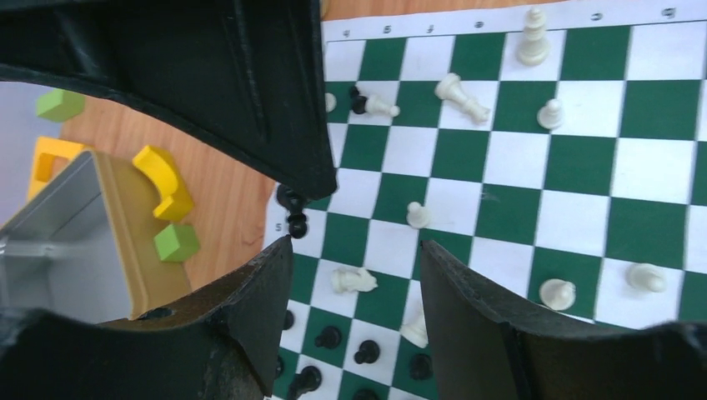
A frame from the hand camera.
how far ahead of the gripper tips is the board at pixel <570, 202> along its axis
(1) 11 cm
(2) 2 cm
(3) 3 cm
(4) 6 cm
4
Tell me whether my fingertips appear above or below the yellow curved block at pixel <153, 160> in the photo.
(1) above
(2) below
2
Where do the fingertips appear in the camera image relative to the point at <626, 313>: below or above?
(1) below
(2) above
2
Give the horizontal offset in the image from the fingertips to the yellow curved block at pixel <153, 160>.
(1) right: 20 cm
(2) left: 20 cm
2
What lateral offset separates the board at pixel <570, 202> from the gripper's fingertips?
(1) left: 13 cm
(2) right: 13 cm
2
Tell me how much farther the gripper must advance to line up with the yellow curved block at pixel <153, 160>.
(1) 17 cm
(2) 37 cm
1
